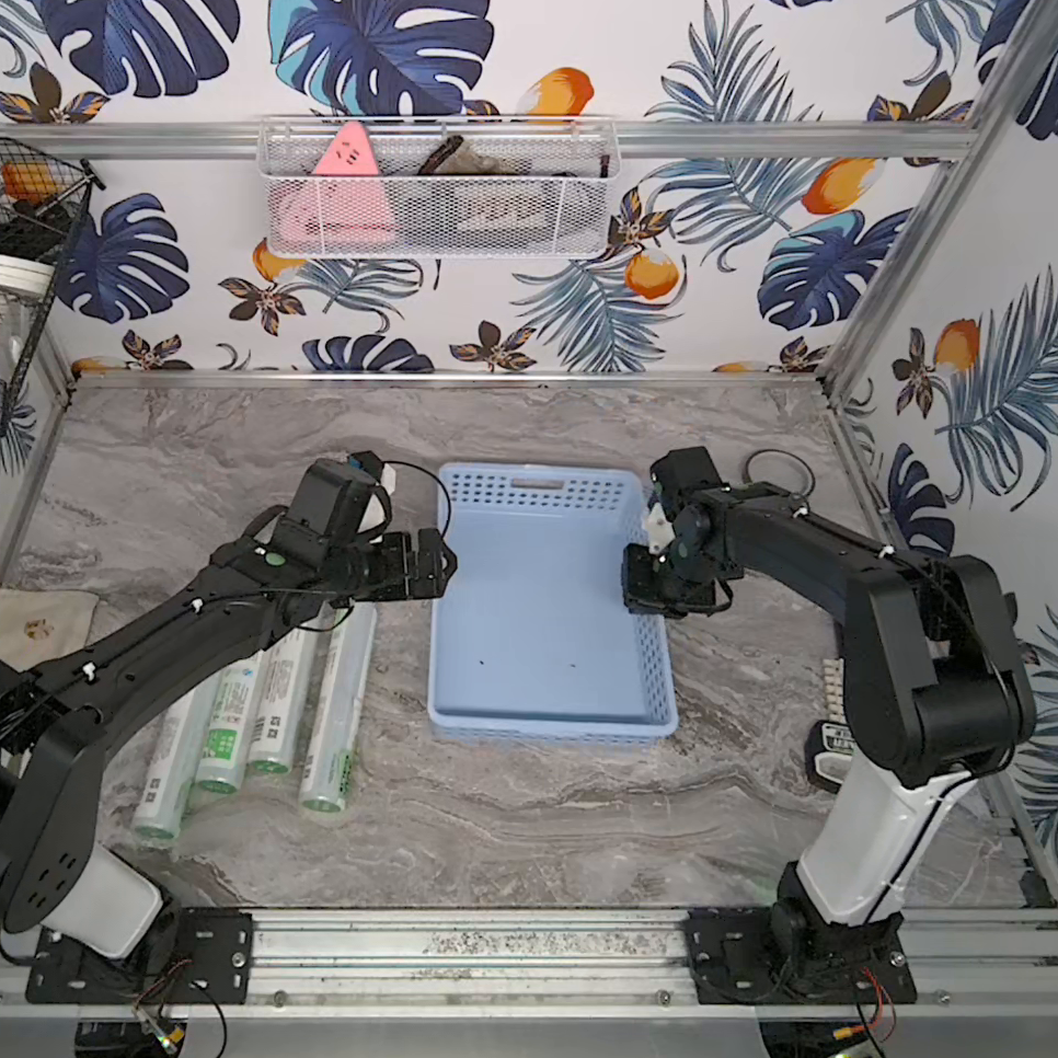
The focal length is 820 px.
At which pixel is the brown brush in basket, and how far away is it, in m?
(451, 157), 0.923 m
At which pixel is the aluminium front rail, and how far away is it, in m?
(976, 966), 0.769 m
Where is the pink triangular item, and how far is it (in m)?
(351, 150), 0.900 m
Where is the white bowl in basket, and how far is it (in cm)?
(13, 271), 81.4 cm
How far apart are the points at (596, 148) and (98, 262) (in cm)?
66.9
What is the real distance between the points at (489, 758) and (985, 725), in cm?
48.6
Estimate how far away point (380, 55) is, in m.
0.898
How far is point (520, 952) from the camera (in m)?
0.771
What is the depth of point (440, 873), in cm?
80.8
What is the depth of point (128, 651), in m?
0.515
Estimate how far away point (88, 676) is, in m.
0.486
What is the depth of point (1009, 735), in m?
0.513
